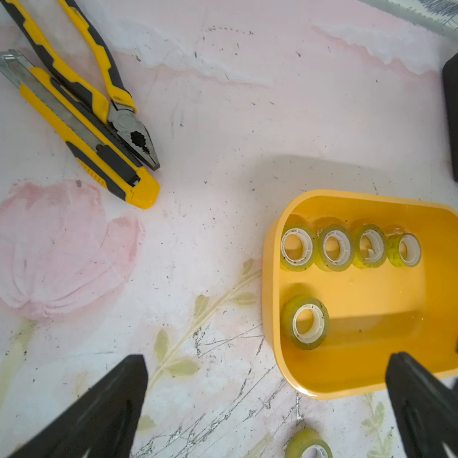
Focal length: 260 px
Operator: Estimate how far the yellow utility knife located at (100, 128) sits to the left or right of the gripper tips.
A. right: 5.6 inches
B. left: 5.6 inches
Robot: B. left: 5.6 inches
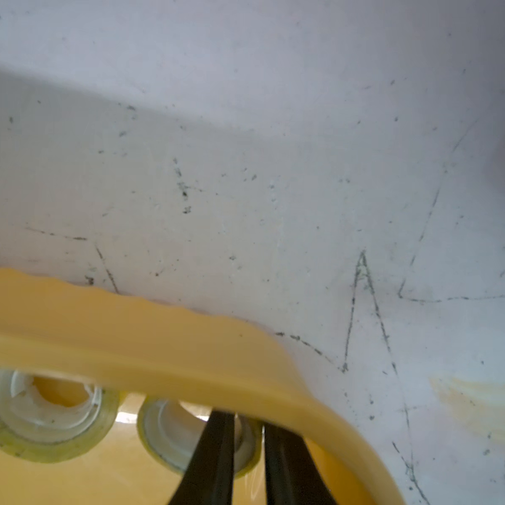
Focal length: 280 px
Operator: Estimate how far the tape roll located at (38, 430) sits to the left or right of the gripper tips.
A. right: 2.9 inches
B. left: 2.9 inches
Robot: B. left: 2.9 inches
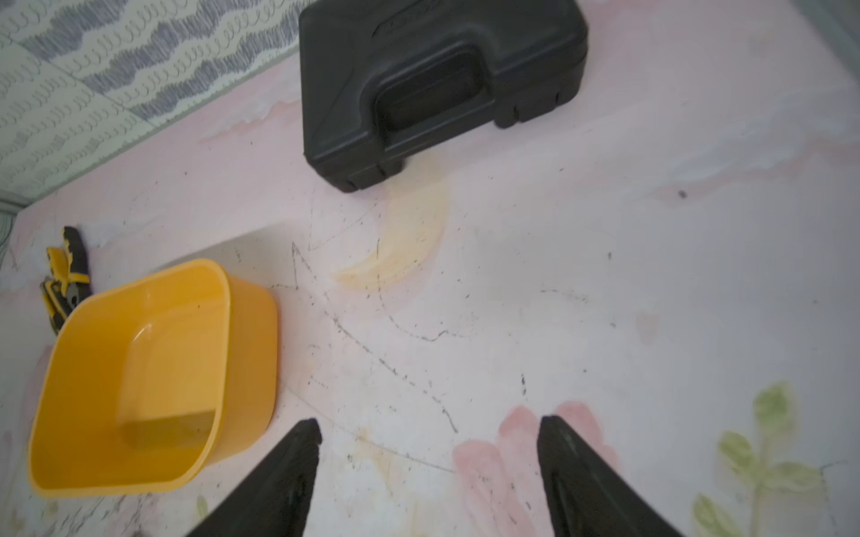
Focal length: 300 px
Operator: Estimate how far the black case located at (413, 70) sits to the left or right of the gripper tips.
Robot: left: 0.5 inches
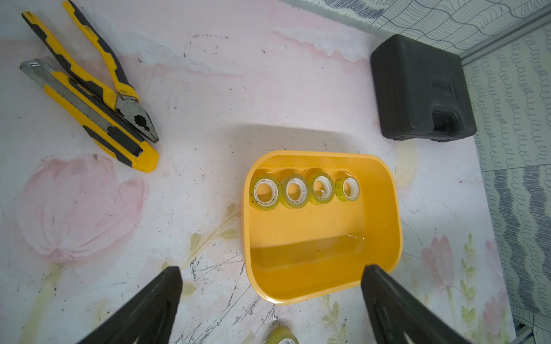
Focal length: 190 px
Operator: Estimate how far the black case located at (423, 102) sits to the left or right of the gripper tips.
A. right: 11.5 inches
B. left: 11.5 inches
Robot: A. right: 11.5 inches
